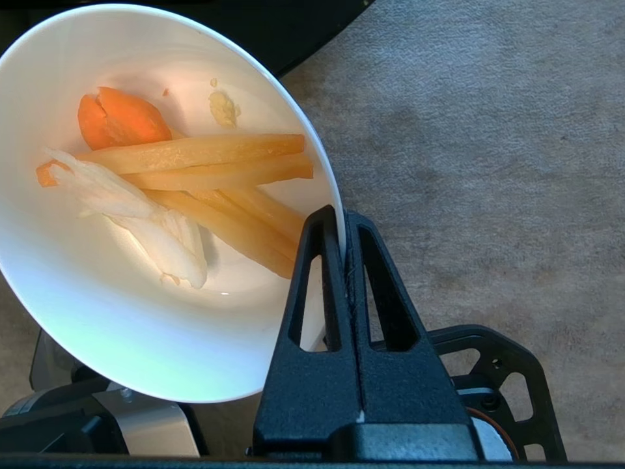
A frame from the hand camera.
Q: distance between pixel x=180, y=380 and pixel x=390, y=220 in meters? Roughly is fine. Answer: Just about 0.65 m.
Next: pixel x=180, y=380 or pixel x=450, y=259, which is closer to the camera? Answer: Pixel x=180, y=380 is nearer the lens.
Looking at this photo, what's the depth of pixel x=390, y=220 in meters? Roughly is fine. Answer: It's 0.76 m away.
